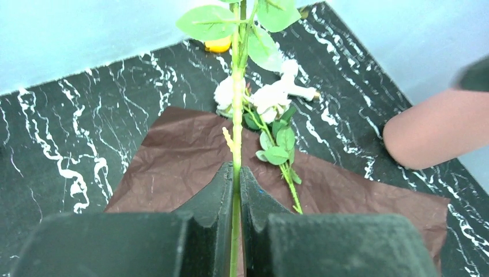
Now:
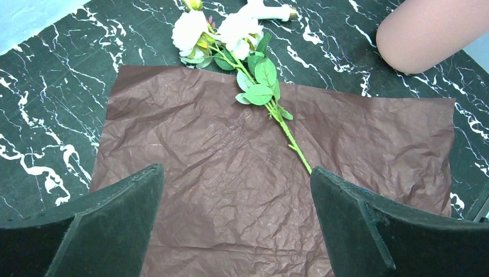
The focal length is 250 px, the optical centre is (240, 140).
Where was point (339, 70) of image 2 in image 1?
[347, 151]
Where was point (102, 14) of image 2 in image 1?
[162, 61]
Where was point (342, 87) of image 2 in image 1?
[348, 166]
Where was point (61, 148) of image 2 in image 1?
[95, 159]
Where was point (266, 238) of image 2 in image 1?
out of view
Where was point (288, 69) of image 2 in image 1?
[304, 140]
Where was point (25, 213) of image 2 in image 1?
[44, 209]
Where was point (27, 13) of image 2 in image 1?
[108, 49]
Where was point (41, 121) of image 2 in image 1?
[87, 133]
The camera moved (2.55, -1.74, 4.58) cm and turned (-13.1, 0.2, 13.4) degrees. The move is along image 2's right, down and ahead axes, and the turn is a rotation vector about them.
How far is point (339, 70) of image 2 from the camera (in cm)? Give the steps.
Match in image 1: (347, 151)
Lens distortion: small
Without the rotation = (347, 151) rotated by (13.1, -0.2, -13.4) degrees = (342, 68)
Disparity in x = 342 - 339 = 3 px, too small to triangulate
Estimated depth ~ 44.9 cm
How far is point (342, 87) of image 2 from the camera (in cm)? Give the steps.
Match in image 1: (348, 166)
Lens distortion: small
Without the rotation = (348, 166) rotated by (13.1, -0.2, -13.4) degrees = (345, 83)
Disparity in y = 83 - 87 = -4 px, too small to triangulate
Estimated depth ~ 44.2 cm
